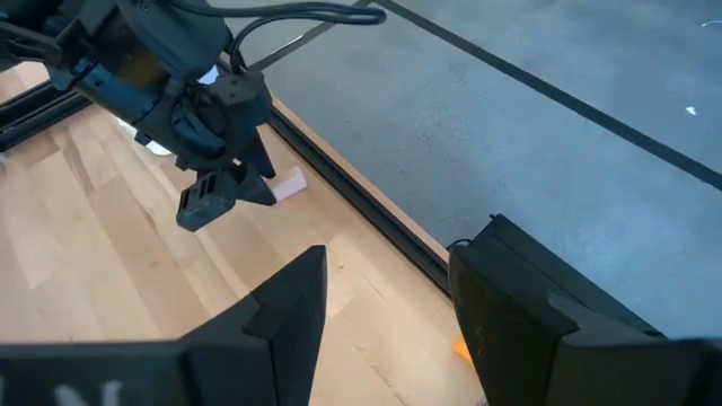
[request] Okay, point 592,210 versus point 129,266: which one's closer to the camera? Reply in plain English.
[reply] Pretty sure it's point 129,266.
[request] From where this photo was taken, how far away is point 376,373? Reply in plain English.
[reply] It's about 1.1 feet away.
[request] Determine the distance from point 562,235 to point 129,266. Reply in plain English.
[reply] They're about 4.1 feet apart.
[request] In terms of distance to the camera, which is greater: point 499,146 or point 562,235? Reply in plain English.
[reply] It's point 499,146.
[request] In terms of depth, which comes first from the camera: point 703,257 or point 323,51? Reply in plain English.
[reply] That's point 703,257.
